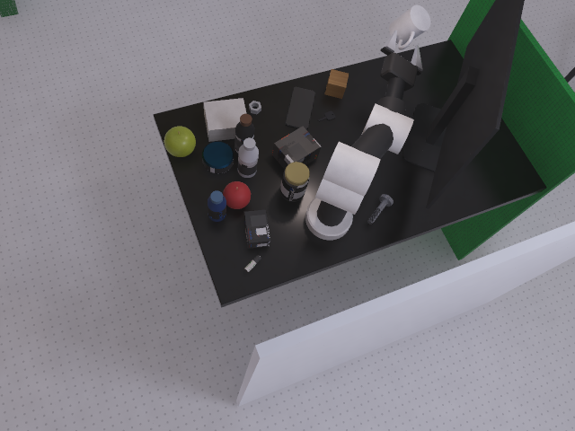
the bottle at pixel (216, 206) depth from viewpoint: 1.23m
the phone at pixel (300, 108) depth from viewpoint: 1.47m
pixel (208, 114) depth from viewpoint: 1.37m
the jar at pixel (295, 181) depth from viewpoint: 1.26m
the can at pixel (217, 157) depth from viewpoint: 1.34m
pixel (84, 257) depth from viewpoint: 1.86m
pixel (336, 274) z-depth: 1.94m
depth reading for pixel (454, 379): 1.83m
